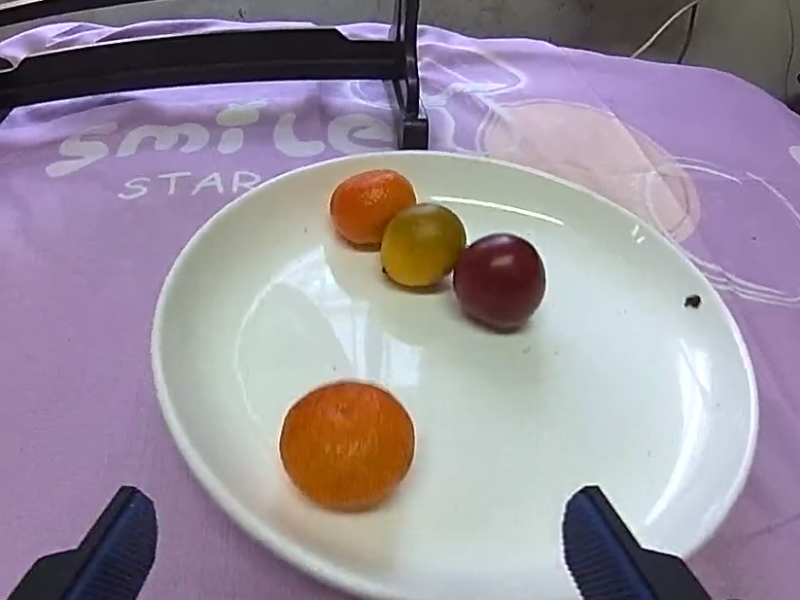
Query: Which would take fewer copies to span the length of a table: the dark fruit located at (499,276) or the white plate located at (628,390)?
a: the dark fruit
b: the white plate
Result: b: the white plate
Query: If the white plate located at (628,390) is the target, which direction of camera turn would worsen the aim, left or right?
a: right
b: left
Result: b: left
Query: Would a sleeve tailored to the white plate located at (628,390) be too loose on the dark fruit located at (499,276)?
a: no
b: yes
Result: b: yes
